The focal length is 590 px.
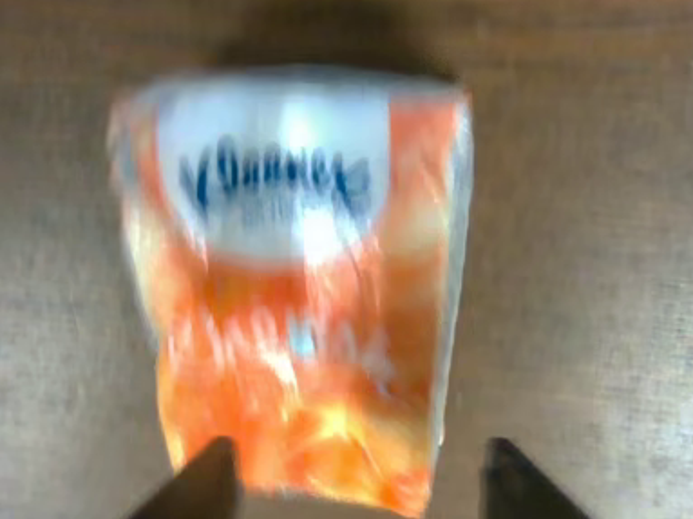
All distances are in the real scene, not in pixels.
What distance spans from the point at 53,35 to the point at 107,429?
0.093 meters

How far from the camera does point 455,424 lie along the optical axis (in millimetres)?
129

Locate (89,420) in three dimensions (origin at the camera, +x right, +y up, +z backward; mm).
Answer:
(-64, -40, -148)

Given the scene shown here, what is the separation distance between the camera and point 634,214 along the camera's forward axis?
104 mm

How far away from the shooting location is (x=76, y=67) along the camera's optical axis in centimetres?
11.2

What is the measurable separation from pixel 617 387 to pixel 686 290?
0.080 feet

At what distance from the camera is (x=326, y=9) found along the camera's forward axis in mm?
100

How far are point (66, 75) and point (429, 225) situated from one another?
0.254ft

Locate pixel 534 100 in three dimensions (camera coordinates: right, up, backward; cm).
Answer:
(3.2, 2.7, -10.0)

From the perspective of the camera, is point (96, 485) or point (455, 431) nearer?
point (455, 431)

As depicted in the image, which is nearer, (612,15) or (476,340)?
(612,15)

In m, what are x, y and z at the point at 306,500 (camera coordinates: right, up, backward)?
(-0.010, -0.059, -0.146)

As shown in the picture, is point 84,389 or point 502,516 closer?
point 502,516

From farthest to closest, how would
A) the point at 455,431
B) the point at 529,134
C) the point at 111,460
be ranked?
the point at 111,460 > the point at 455,431 > the point at 529,134

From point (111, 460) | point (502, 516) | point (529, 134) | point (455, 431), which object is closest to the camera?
point (502, 516)

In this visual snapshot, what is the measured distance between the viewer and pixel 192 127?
85mm

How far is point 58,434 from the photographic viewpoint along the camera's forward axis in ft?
0.497

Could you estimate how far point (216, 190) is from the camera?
0.086 metres

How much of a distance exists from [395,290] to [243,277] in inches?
0.90

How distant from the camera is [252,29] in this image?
0.338 ft

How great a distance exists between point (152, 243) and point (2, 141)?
0.054m

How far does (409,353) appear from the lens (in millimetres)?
92

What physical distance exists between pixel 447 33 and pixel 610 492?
10.4cm
